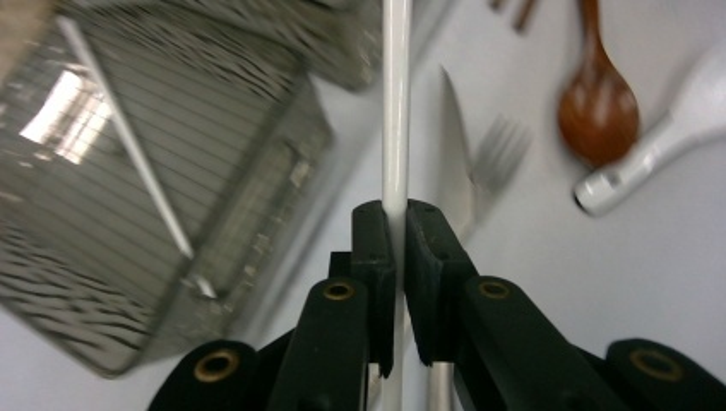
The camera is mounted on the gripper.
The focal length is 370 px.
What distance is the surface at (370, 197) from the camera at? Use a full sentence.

The surface at (370, 197) is at a depth of 8.8 inches.

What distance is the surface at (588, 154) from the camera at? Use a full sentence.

The surface at (588, 154) is at a depth of 7.8 inches.

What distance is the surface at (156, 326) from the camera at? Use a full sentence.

The surface at (156, 326) is at a depth of 5.8 inches.

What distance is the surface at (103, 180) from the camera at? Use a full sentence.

The surface at (103, 180) is at a depth of 9.6 inches.

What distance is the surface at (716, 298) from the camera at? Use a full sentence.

The surface at (716, 298) is at a depth of 7.5 inches.

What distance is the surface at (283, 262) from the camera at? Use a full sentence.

The surface at (283, 262) is at a depth of 8.7 inches.

